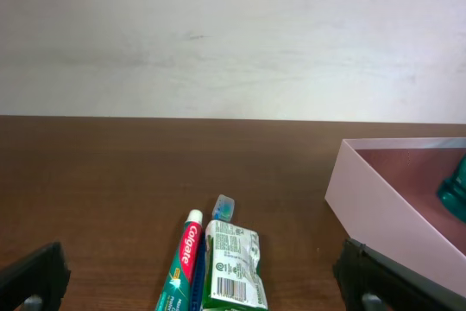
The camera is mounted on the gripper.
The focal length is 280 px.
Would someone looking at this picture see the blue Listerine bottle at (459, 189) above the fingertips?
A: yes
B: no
A: yes
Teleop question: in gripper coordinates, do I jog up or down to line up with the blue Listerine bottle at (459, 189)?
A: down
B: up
A: down
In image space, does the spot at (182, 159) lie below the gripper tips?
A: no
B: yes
A: no
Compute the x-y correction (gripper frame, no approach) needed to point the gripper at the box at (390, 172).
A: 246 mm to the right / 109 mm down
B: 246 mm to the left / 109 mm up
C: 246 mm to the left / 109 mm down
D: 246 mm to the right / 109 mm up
A: 246 mm to the right / 109 mm down
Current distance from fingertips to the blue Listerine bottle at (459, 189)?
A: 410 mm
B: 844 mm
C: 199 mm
A: 410 mm
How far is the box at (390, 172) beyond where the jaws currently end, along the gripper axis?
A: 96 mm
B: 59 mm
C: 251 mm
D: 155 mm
C: 251 mm
